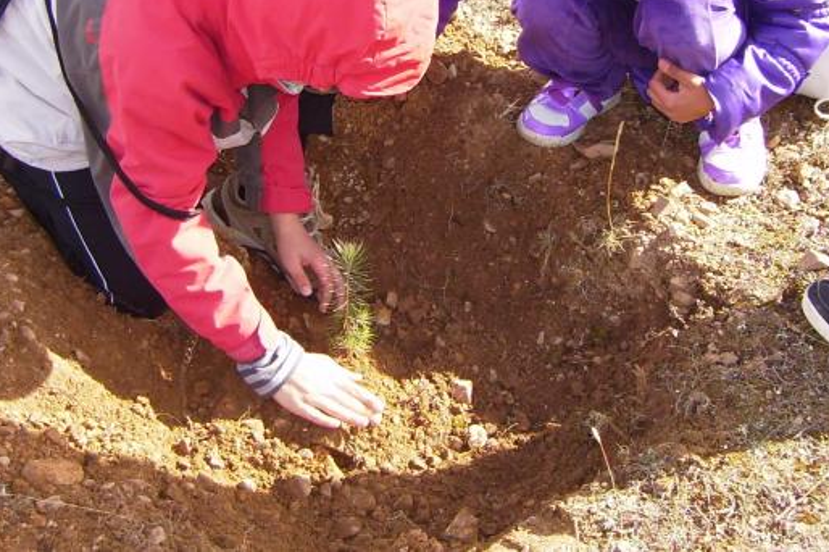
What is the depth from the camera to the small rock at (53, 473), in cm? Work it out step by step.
Edges: (22, 473), (84, 473)
True span across the view ≈ 12.4 cm
Span in pixels = 84 − 22 = 62 px
Focal length ≈ 1030 px
Distance = focal length × true span ÷ span in pixels = 1030 × 12.4 ÷ 62 = 206.0 cm
